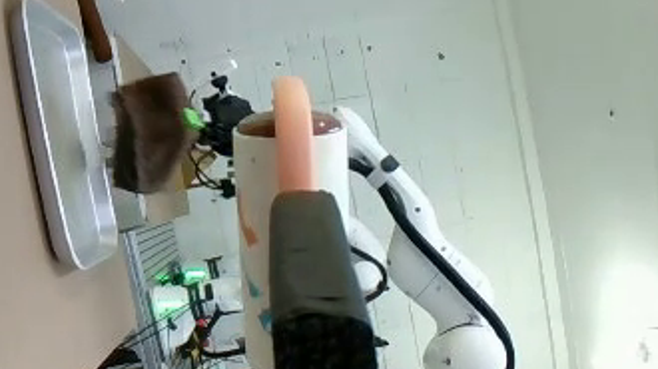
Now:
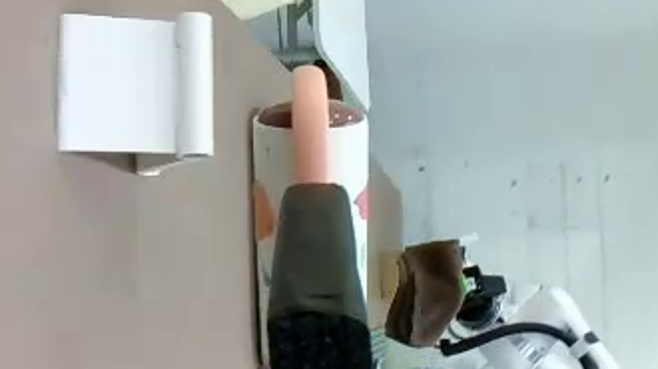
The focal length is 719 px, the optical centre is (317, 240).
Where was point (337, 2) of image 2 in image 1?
out of view
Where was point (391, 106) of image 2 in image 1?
[146, 6]
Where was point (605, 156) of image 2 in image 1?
[366, 26]
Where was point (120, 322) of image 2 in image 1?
out of view
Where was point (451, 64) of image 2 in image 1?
out of view
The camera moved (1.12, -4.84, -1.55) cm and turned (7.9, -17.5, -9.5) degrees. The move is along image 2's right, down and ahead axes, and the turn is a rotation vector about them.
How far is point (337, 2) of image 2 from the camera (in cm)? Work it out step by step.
In image 1: out of view, so can't triangulate
Depth ~ 162.1 cm
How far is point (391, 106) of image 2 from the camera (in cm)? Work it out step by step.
In image 1: (146, 6)
Lens distortion: too large to triangulate
Depth ~ 455.6 cm
